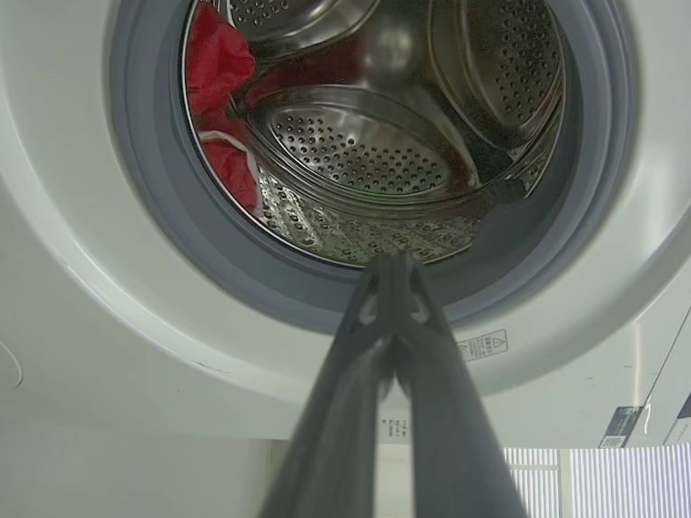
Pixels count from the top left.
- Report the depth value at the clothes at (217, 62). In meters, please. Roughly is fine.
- Approx. 0.46 m.
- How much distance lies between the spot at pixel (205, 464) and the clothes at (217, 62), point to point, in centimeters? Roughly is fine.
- Approx. 101 cm.
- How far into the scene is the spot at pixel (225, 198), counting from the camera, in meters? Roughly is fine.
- Approx. 0.44 m.
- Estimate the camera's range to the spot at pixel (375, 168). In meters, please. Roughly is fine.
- Approx. 0.74 m.
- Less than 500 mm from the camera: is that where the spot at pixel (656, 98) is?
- Yes.
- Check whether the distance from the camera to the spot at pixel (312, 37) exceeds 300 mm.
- Yes.
